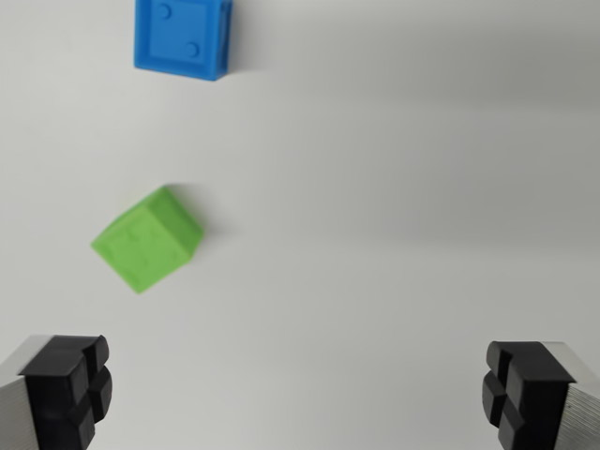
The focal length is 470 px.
### How far away from the viewer does the green cube at <147, 238> sit, in centimetres?
35.8

### depth from camera for point <303, 292>
(Unit: centimetres)
43.3

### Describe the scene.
A blue block and a green block rest on a plain, light grey surface. Two dark gripper fingers show at the lower left and lower right corners. The rest of the surface is empty, with soft shadows across it.

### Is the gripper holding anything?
No, the gripper is open and holding nothing.

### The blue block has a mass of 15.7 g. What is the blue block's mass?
The blue block's mass is 15.7 g.

### Which of the blue cube at <183, 37> or point <385, 419> is the shorter distance from the camera?
blue cube at <183, 37>

### Is point <467, 337> farther from the camera than point <203, 91>, or is it the other way around?
point <467, 337>

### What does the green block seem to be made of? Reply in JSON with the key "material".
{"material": "plastic"}

